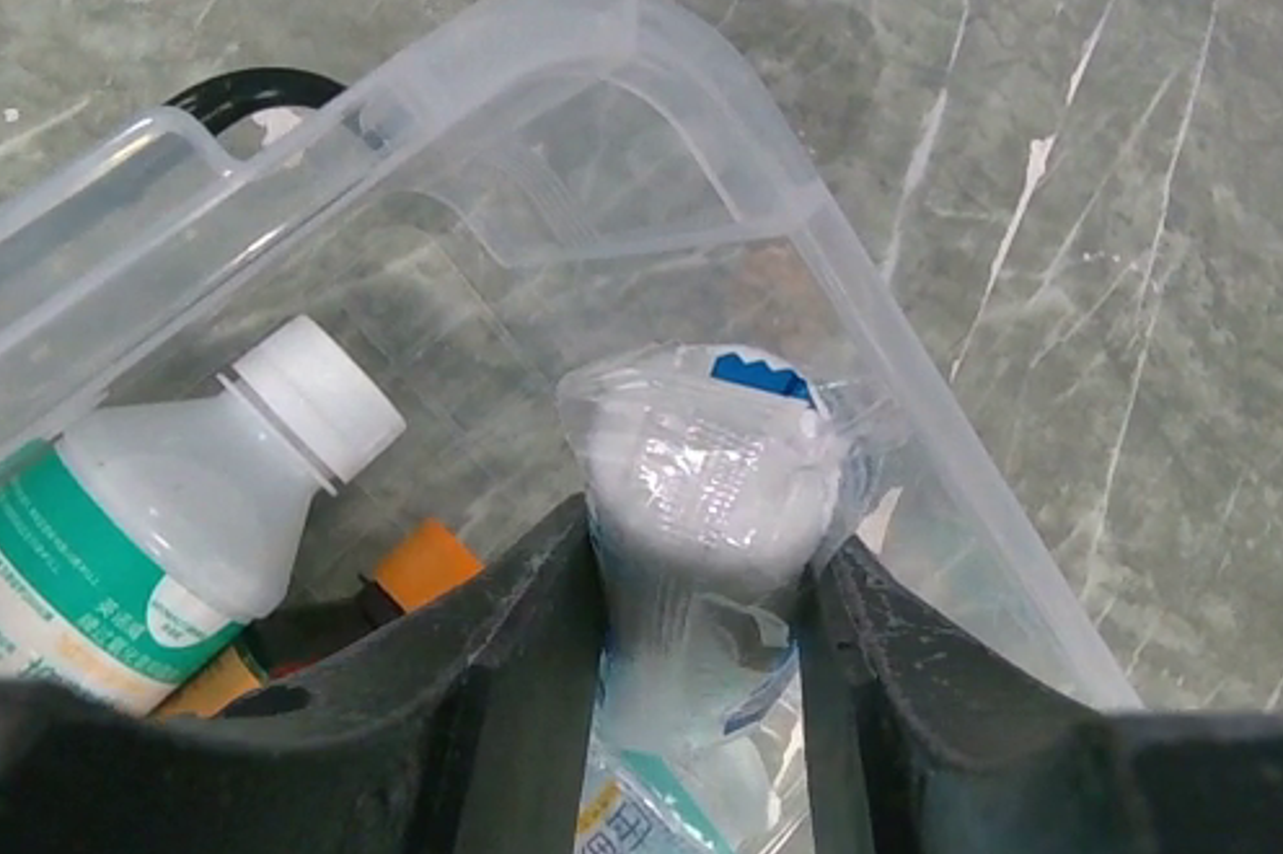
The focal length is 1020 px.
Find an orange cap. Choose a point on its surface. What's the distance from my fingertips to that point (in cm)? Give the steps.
Where the fingertips would meet: at (750, 533), depth ≈ 14.9 cm
Orange cap: at (430, 560), depth ≈ 19.2 cm
Ahead = object depth - fingertip depth = 19.2 - 14.9 = 4.3 cm
Right of the fingertips ≈ -6.0 cm
Down from the fingertips ≈ 1.1 cm
Distance = √(ahead² + right² + down²) = √(4.3² + (-6.0)² + 1.1²) = 7.5 cm
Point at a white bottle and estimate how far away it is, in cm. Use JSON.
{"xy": [104, 573], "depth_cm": 15.5}
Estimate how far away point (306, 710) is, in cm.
7.4
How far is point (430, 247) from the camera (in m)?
0.219
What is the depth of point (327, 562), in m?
0.213
